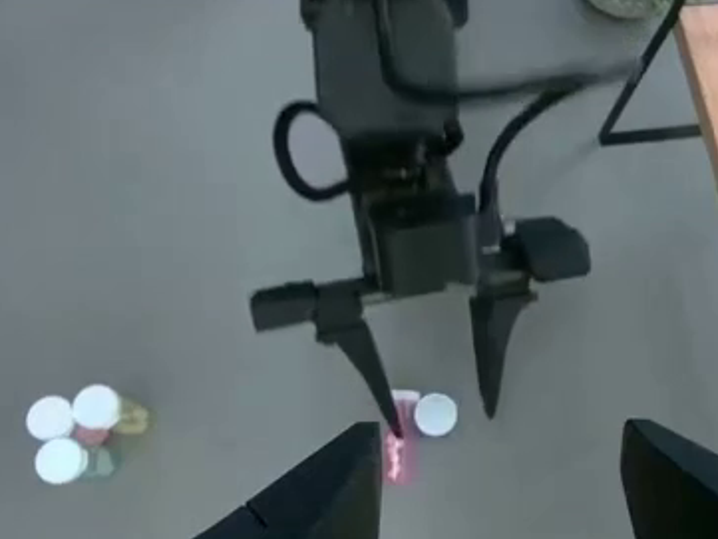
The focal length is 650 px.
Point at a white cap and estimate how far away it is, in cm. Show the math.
Position in the image: (64, 458)
Edge pixels: (43, 445), (77, 479)
Size in pixels = sqrt((77 - 43)^2 + (479 - 445)^2) = 48 px
Actual size: about 2.9 cm
Distance from the camera = focal length * actual size / size in pixels = 650 * 2.9 / 48 = 39.3 cm
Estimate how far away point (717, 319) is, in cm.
49.9
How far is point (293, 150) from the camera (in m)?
0.509
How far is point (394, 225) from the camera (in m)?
0.286
